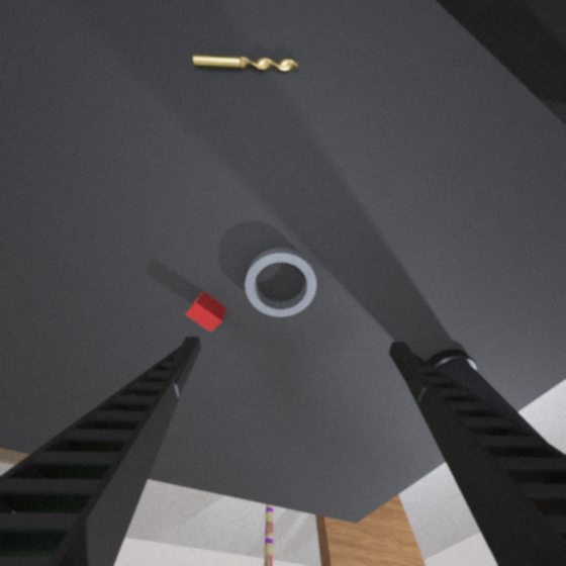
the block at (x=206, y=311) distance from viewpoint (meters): 0.326
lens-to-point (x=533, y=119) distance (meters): 0.266
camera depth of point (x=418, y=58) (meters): 0.240
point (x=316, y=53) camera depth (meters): 0.235
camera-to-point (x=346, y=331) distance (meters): 0.393
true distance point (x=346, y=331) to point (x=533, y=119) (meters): 0.352
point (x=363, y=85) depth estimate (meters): 0.248
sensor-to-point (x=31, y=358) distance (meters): 0.399
